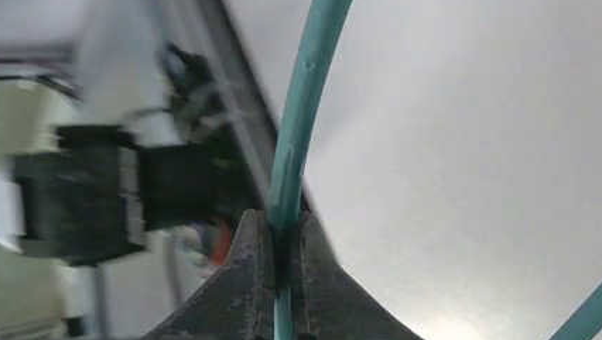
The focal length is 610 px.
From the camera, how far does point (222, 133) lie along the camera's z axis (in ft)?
1.47

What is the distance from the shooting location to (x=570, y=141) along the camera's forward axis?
0.801 feet

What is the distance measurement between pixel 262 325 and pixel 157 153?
0.35 m

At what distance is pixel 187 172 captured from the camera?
1.383ft

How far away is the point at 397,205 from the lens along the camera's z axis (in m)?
0.33

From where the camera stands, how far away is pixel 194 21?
0.47 metres

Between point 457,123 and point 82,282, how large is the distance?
25.78 inches

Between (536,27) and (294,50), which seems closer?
(536,27)

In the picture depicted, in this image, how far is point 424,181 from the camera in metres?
0.31

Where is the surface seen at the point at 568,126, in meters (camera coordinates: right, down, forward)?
(0.107, -0.018, 0.244)

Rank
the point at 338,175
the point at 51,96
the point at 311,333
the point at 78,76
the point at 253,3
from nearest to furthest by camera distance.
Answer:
the point at 311,333, the point at 338,175, the point at 253,3, the point at 78,76, the point at 51,96

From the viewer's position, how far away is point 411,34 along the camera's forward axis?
304mm

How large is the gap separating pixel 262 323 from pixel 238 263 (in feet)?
0.08

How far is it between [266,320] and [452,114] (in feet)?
0.73

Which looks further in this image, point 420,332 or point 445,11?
point 420,332

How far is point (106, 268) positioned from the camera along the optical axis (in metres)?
0.72

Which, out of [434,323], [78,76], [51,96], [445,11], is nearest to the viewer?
[445,11]

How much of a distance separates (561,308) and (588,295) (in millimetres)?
14

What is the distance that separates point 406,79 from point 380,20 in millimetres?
36

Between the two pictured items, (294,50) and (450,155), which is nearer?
(450,155)

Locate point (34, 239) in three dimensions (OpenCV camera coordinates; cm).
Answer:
(-16.3, 4.2, 37.2)

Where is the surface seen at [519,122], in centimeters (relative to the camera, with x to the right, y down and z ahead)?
(9.4, -2.1, 26.2)

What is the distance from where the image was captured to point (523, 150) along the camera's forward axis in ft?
0.86
